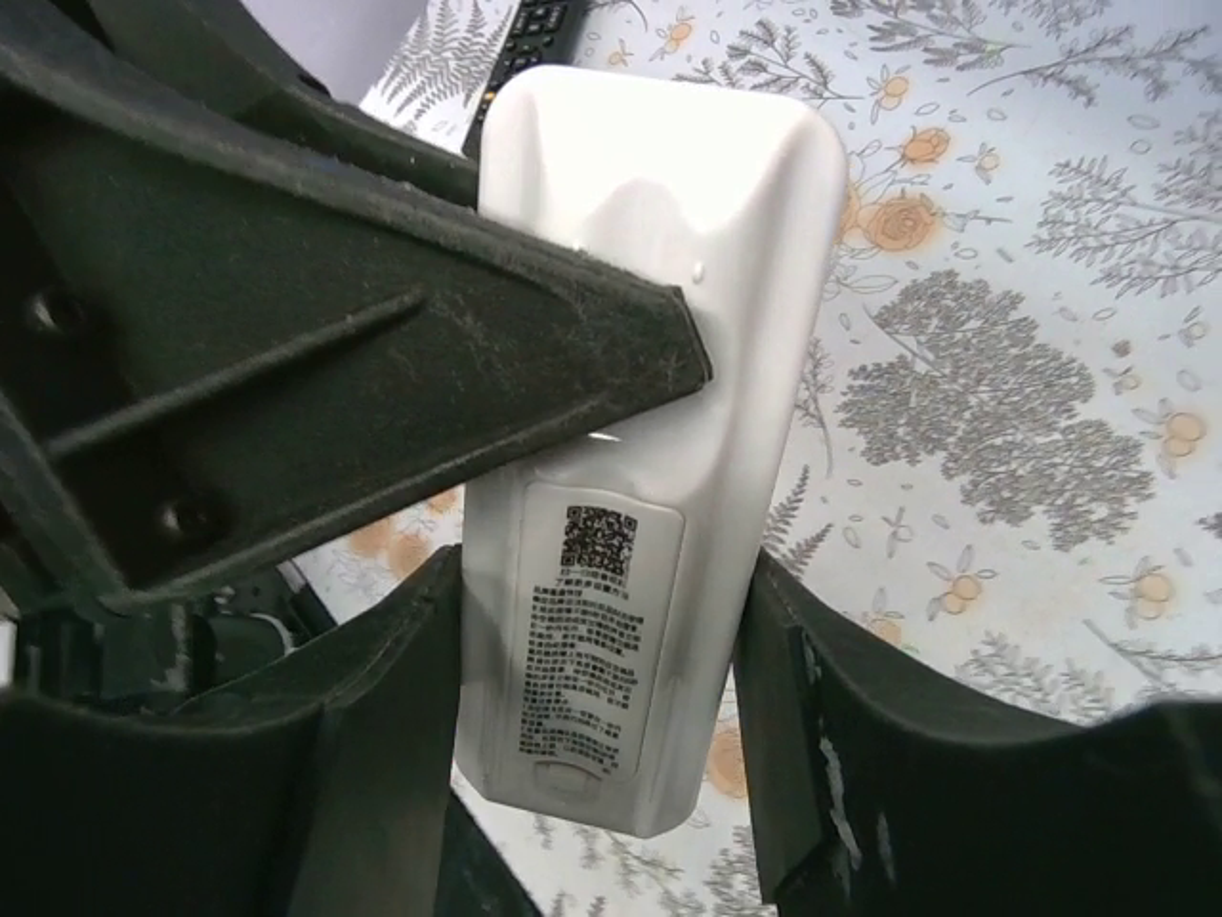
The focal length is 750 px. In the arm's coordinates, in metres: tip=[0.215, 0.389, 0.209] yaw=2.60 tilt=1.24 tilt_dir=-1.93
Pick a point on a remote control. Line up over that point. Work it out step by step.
Remote control: at (545, 27)
Spot straight below the gripper: (604, 563)
Error right in the picture ~ -0.130 m
Error up in the picture ~ 0.368 m
Picture right, in the arm's axes = (cos(yaw), sin(yaw)) = (cos(2.60), sin(2.60)) = (-0.857, 0.516)
Picture up, in the arm's axes = (-sin(yaw), cos(yaw)) = (-0.516, -0.857)
Move = error right * picture right + error up * picture up = -0.130 * (-0.857, 0.516) + 0.368 * (-0.516, -0.857) = (-0.078, -0.382) m
New position = tip + move = (0.215, 0.389) + (-0.078, -0.382) = (0.137, 0.007) m
Distance to move = sqrt((-0.078)**2 + (-0.382)**2) = 0.390 m
Lined up before moving (within 0.02 m)? 0.390 >= 0.02, so no
